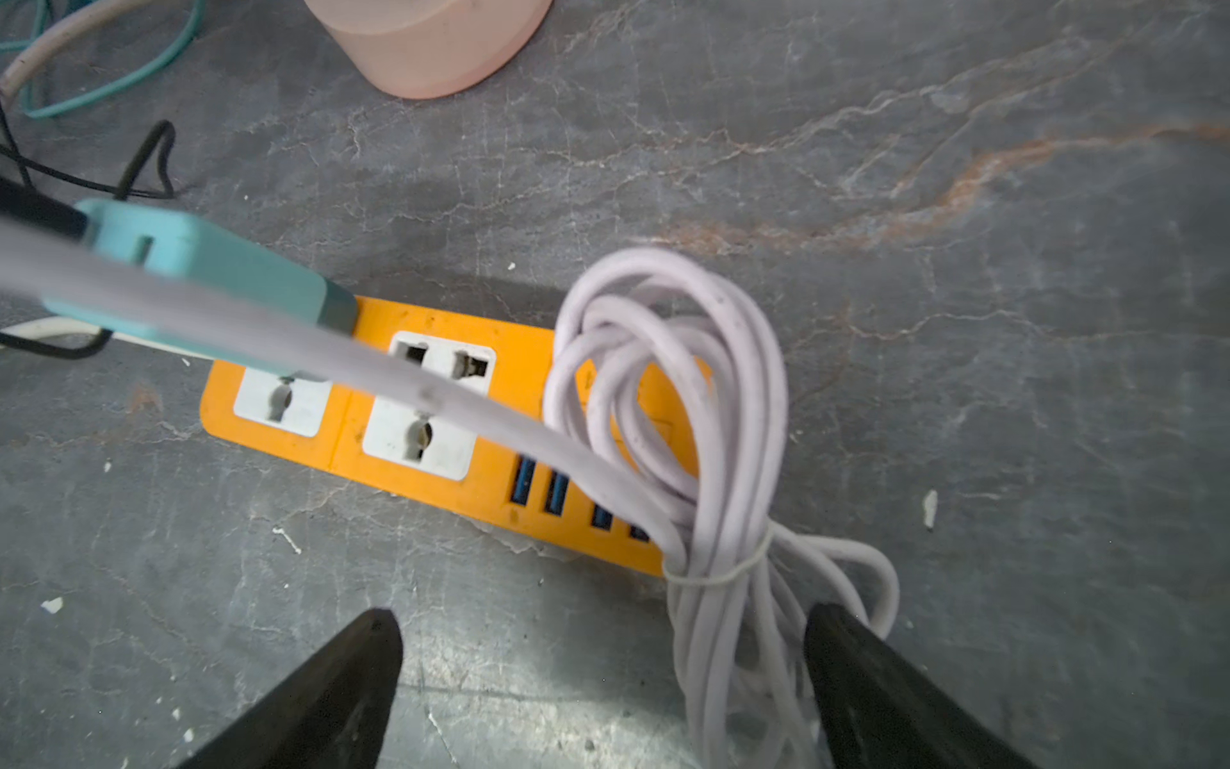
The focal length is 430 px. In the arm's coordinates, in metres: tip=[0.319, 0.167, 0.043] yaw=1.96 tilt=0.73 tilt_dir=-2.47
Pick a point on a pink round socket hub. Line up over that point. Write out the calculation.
Pink round socket hub: at (433, 47)
Where the gripper would land: (624, 591)
Offset right in the image ≈ -0.061 m
Offset up in the image ≈ 0.173 m
Image right, in the arm's axes = (cos(yaw), sin(yaw)) = (cos(1.96), sin(1.96)) = (-0.379, 0.925)
Image up, in the arm's axes = (-sin(yaw), cos(yaw)) = (-0.925, -0.379)
Move = offset right · image right + offset up · image up = -0.061 · (-0.379, 0.925) + 0.173 · (-0.925, -0.379) = (-0.137, -0.122) m
New position = tip + move = (0.319, 0.167) + (-0.137, -0.122) = (0.182, 0.045) m
Length of the move = √((-0.137)² + (-0.122)²) = 0.183 m
Already lined up (within 0.02 m)? 0.183 ≥ 0.02, so no
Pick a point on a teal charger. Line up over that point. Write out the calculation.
Teal charger: at (220, 266)
Where the gripper would land: (624, 591)
Offset right in the image ≈ -0.073 m
Offset up in the image ≈ 0.071 m
Image right, in the arm's axes = (cos(yaw), sin(yaw)) = (cos(1.96), sin(1.96)) = (-0.379, 0.925)
Image up, in the arm's axes = (-sin(yaw), cos(yaw)) = (-0.925, -0.379)
Move = offset right · image right + offset up · image up = -0.073 · (-0.379, 0.925) + 0.071 · (-0.925, -0.379) = (-0.038, -0.094) m
New position = tip + move = (0.319, 0.167) + (-0.038, -0.094) = (0.281, 0.073) m
Length of the move = √((-0.038)² + (-0.094)²) = 0.101 m
Already lined up (within 0.02 m)? 0.101 ≥ 0.02, so no
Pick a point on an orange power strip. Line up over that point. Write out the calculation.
Orange power strip: at (346, 415)
Where the gripper would land: (624, 591)
Offset right in the image ≈ -0.073 m
Offset up in the image ≈ 0.047 m
Image right, in the arm's axes = (cos(yaw), sin(yaw)) = (cos(1.96), sin(1.96)) = (-0.379, 0.925)
Image up, in the arm's axes = (-sin(yaw), cos(yaw)) = (-0.925, -0.379)
Move = offset right · image right + offset up · image up = -0.073 · (-0.379, 0.925) + 0.047 · (-0.925, -0.379) = (-0.016, -0.085) m
New position = tip + move = (0.319, 0.167) + (-0.016, -0.085) = (0.303, 0.082) m
Length of the move = √((-0.016)² + (-0.085)²) = 0.086 m
Already lined up (within 0.02 m)? 0.086 ≥ 0.02, so no
